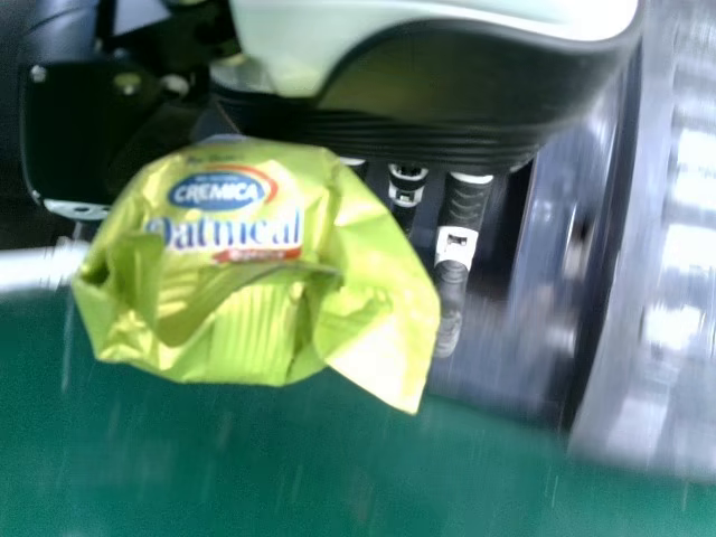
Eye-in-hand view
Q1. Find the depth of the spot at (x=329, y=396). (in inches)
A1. 6.5 in.

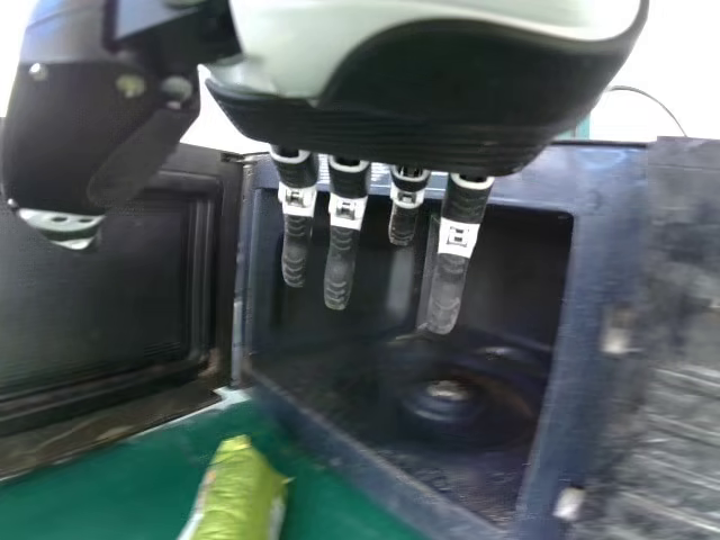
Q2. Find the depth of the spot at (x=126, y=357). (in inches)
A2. 12.4 in.

